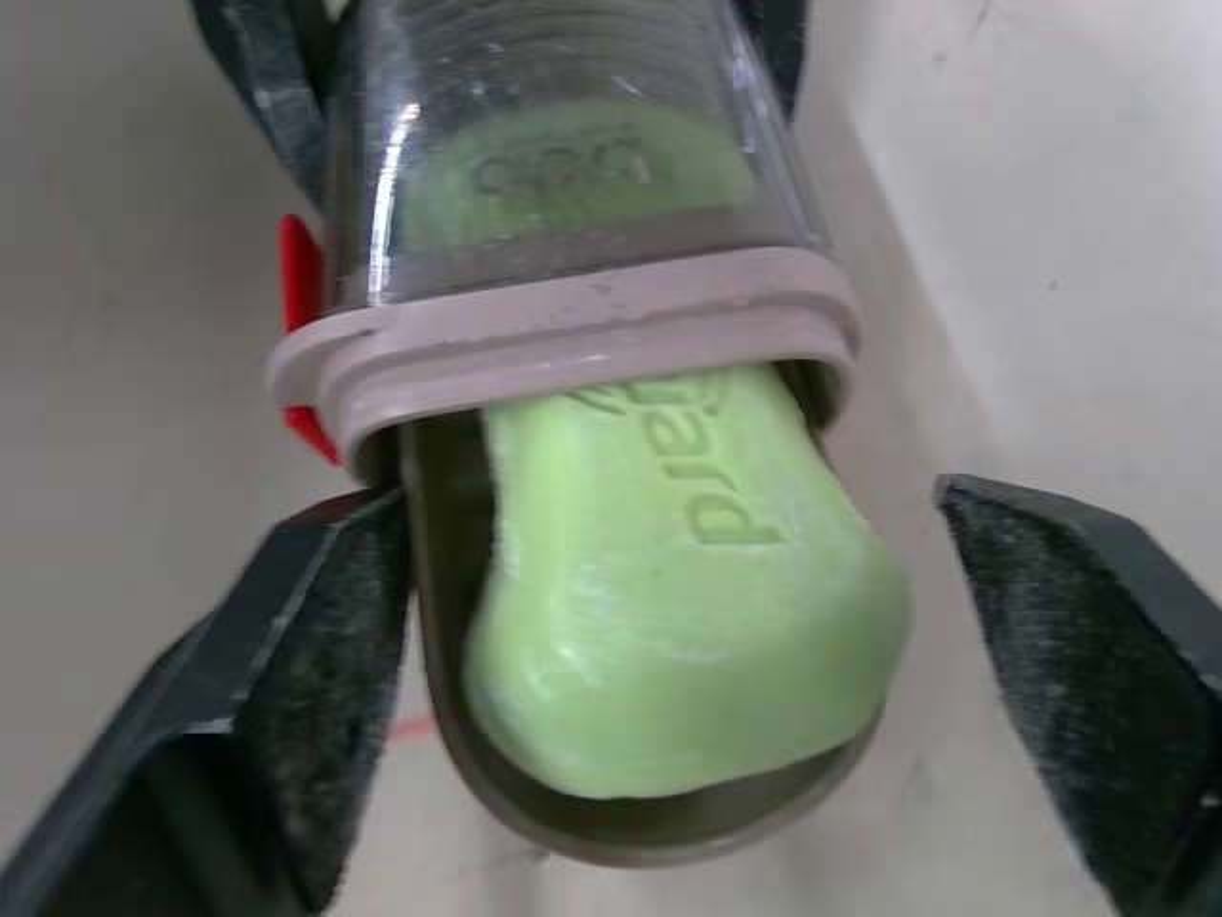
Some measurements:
[request] camera to the green soap bar distance pls
(in centimetres)
[reply] Looks like 7.3 centimeters.
[request] Am I right that the green soap bar is wider than 9 centimeters?
[reply] No.
